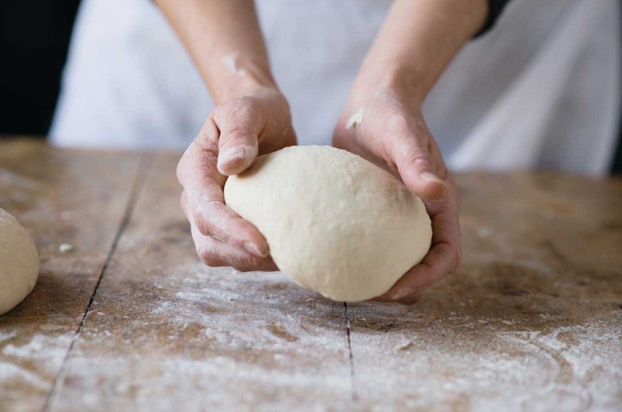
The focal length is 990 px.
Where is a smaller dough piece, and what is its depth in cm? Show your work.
Position in the image: (333, 219)
Edge pixels: (230, 177), (420, 260)
Apparent span = √((420 - 230)² + (260 - 177)²) = 207 px
True span ≈ 16.0 cm
Distance = focal length × true span / apparent span = 990 × 16.0 / 207 = 76.5 cm
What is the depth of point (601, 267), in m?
0.959
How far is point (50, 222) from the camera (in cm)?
98.3
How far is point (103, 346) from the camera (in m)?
0.753
